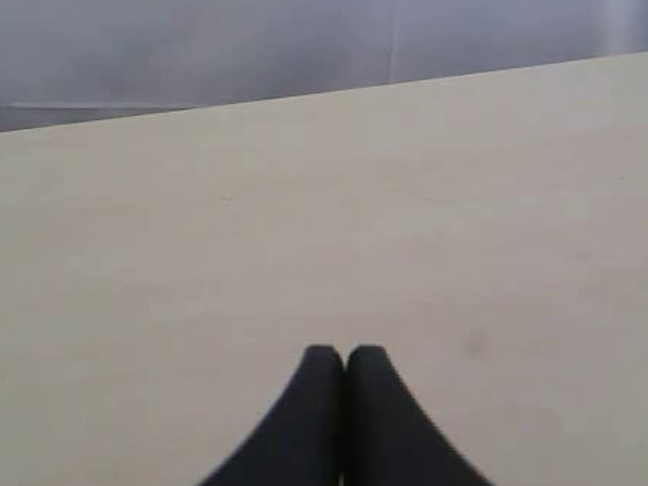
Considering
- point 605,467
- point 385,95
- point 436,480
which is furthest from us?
point 385,95

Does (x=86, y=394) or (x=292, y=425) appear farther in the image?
(x=86, y=394)

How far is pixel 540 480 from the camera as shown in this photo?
310 millimetres

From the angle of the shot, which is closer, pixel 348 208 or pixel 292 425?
pixel 292 425

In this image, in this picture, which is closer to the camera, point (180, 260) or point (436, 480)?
point (436, 480)

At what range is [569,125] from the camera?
55.7 centimetres

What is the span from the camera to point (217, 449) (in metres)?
0.343

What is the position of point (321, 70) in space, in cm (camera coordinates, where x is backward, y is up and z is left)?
(-78.9, 18.7, 0.2)

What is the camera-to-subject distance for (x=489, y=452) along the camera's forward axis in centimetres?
32.4

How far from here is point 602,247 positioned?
0.431m

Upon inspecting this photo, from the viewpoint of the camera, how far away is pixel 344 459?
10.2 centimetres

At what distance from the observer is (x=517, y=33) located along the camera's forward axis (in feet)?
2.517

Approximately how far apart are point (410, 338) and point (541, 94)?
0.309 meters

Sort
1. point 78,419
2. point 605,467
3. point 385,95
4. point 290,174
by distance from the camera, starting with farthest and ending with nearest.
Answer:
point 385,95 > point 290,174 > point 78,419 > point 605,467

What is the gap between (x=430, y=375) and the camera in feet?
1.195

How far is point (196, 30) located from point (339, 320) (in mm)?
467

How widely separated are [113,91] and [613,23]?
54.0 centimetres

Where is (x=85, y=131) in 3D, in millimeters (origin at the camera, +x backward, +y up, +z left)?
(-653, 100, 213)

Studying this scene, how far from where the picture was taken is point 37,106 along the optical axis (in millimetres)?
811

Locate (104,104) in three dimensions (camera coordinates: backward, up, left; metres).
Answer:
(-0.812, 0.154, 0.244)

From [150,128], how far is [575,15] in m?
0.451

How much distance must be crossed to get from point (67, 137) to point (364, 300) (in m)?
0.364

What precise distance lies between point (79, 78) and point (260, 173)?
35.0 cm
